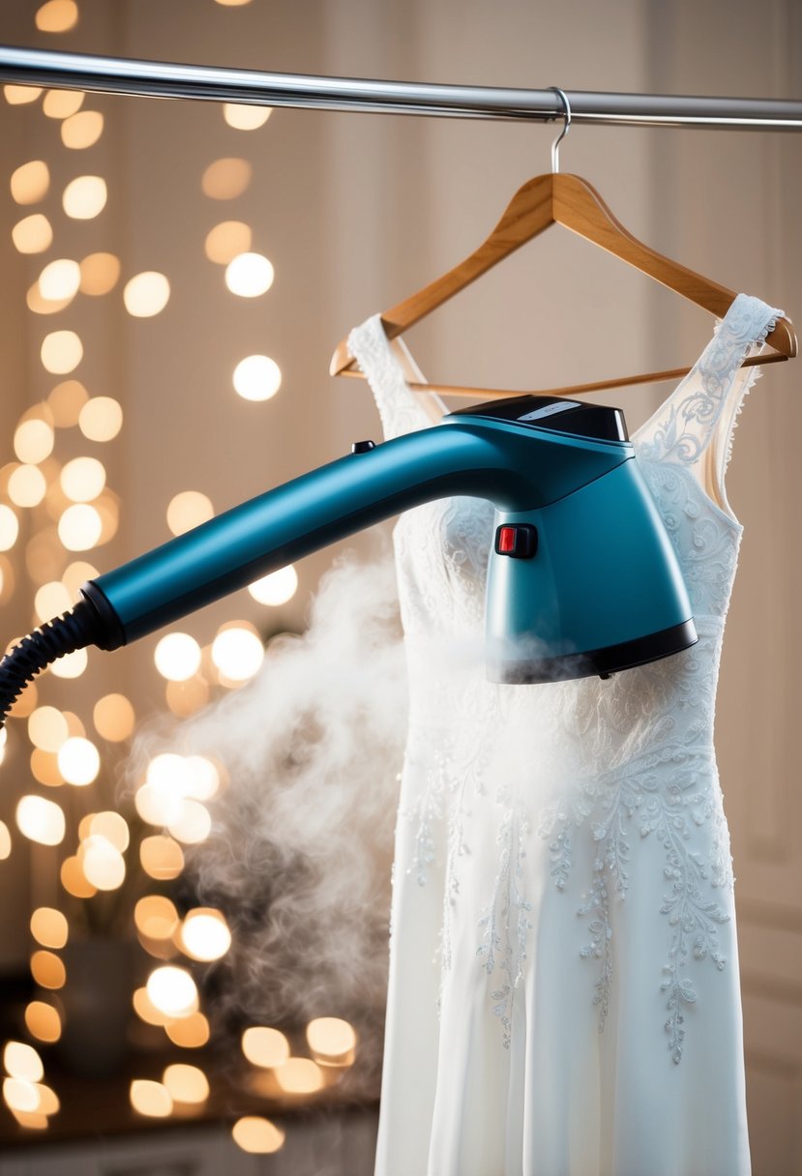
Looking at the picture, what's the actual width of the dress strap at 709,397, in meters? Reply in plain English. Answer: 0.06 meters, roughly.
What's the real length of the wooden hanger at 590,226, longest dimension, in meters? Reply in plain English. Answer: I'd say 0.43 meters.
